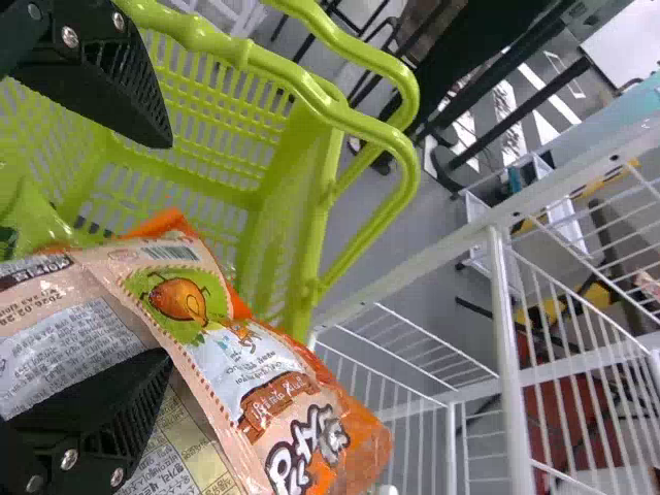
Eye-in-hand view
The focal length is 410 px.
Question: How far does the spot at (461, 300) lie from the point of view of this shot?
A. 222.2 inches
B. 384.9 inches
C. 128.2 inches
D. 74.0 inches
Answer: D. 74.0 inches

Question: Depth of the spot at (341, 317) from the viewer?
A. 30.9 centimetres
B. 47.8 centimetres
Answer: B. 47.8 centimetres

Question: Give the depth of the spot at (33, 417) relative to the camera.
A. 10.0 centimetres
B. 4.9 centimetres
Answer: A. 10.0 centimetres

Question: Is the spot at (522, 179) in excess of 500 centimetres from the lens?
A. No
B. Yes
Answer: A. No

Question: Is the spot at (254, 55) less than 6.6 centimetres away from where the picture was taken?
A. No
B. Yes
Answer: A. No

